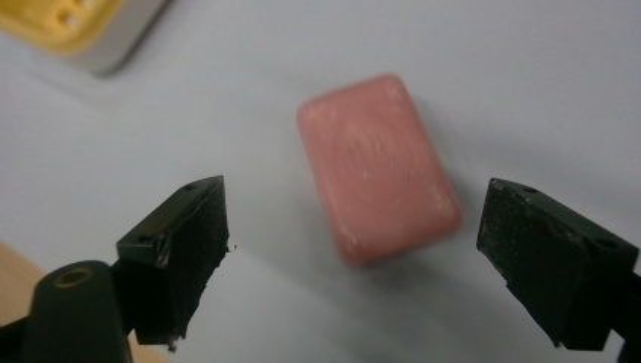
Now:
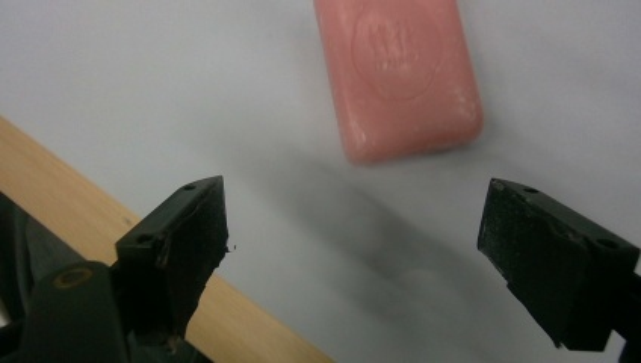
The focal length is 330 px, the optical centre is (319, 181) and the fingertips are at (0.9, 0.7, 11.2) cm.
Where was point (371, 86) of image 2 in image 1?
[355, 194]
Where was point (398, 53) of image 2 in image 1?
[375, 163]
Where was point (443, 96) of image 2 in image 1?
[421, 195]
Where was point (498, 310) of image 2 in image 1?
out of view
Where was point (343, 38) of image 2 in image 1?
[326, 154]
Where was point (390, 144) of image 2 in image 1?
[380, 245]
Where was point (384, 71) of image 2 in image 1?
[365, 179]
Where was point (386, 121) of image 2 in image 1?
[373, 224]
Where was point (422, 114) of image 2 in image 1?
[404, 214]
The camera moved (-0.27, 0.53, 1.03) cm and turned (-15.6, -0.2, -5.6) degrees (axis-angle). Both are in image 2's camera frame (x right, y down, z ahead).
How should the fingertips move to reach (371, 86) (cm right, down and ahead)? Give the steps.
In image 1: (355, 194)
Lens distortion: small
Corrected for the turn = (355, 194) rotated by (15.6, 0.2, 5.6) degrees = (360, 107)
Parallax in y = 107 - 86 = 21 px
Pixels from centre = 107 - 181 = -74 px
Depth = (focal length × move down - pixels from centre × move ahead) / parallax = (330 × 0.53 - (-74) × 1.03) / 21 = (174.9 - (-76.22)) / 21 = 251.12 / 21 = 12.0 cm
Right of the camera = (x - centre x) × depth / focal length = (371 - 319) × 12.0 / 330 = 1.9 cm
Down from the camera = (y - centre y) × depth / focal length = (86 - 181) × 12.0 / 330 = -3.5 cm
Offset = (right, down, depth) - fingertips = (1.9, -3.5, 12.0) - (0.9, 0.7, 11.2) = (1.0, -4.2, 0.8) cm
Between the fingers? no
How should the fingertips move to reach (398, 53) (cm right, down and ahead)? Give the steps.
In image 1: (375, 163)
Lens distortion: small
Corrected for the turn = (375, 163) rotated by (15.6, 0.2, 5.6) degrees = (385, 75)
Parallax in y = 75 - 53 = 22 px
Pixels from centre = 75 - 181 = -106 px
Depth = (focal length × move down - pixels from centre × move ahead) / parallax = (330 × 0.53 - (-106) × 1.03) / 22 = (174.9 - (-109.18)) / 22 = 284.08 / 22 = 12.9 cm
Right of the camera = (x - centre x) × depth / focal length = (398 - 319) × 12.9 / 330 = 3.1 cm
Down from the camera = (y - centre y) × depth / focal length = (53 - 181) × 12.9 / 330 = -5.0 cm
Offset = (right, down, depth) - fingertips = (3.1, -5.0, 12.9) - (0.9, 0.7, 11.2) = (2.2, -5.7, 1.7) cm
Between the fingers? no
